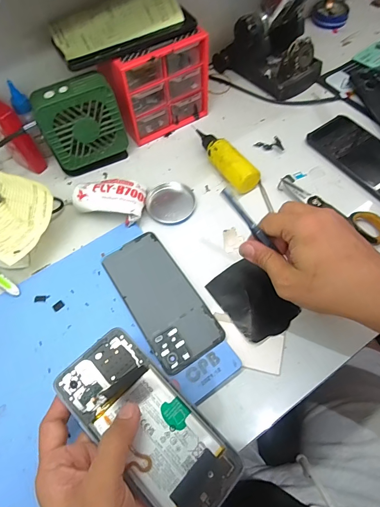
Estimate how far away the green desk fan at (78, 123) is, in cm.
42.9
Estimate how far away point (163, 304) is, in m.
0.363
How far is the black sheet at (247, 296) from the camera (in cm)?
36.7
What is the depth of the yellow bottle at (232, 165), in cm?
44.9
